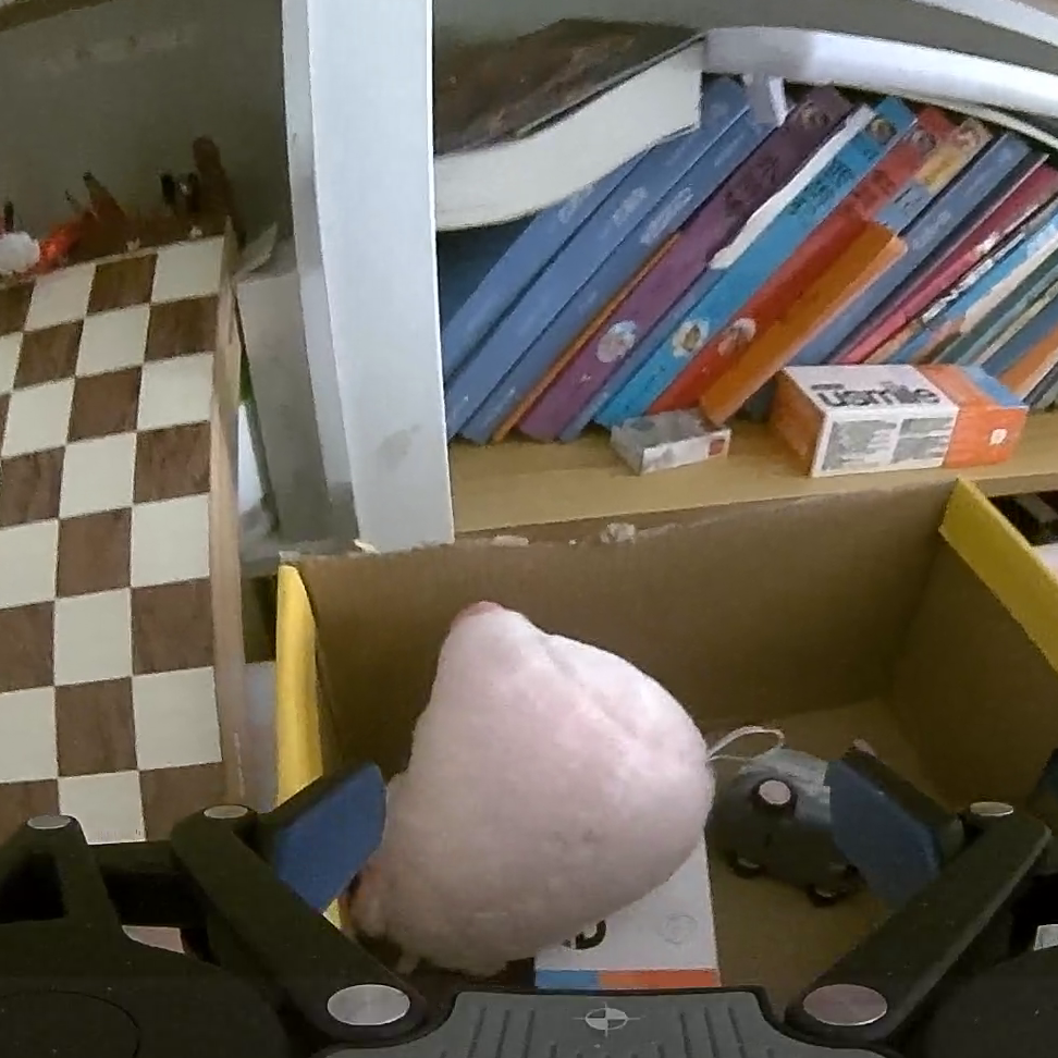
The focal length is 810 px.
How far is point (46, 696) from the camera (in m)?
0.222
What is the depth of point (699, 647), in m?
0.286
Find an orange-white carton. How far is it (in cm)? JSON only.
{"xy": [901, 419], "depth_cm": 40.7}
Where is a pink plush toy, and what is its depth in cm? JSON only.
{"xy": [542, 799], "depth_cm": 18.0}
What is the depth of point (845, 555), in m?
0.281
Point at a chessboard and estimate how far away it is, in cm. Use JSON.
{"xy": [62, 537], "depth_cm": 24.2}
